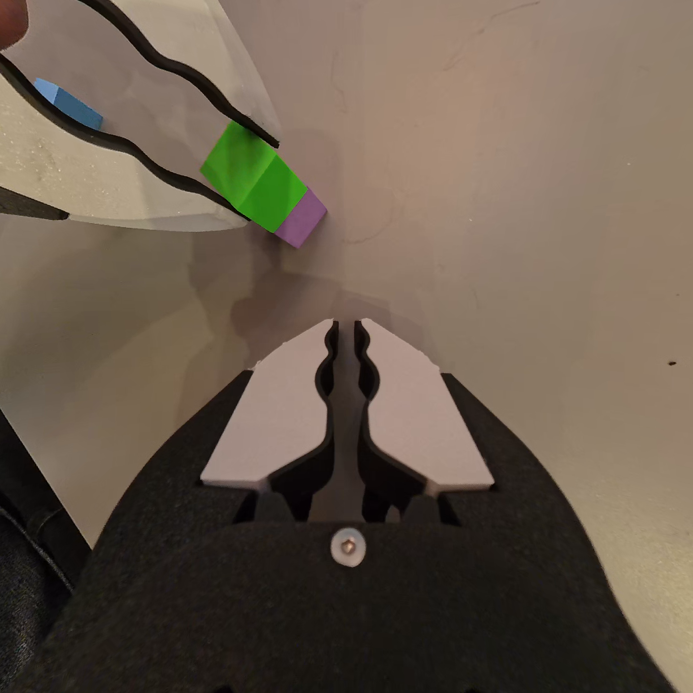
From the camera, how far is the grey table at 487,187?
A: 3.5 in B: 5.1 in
B
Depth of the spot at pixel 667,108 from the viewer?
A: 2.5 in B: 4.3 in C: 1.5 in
B
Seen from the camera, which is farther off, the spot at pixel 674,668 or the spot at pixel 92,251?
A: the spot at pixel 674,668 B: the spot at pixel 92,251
B
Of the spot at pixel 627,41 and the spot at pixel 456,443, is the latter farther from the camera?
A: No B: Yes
A
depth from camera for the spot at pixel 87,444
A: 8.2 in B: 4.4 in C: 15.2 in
A
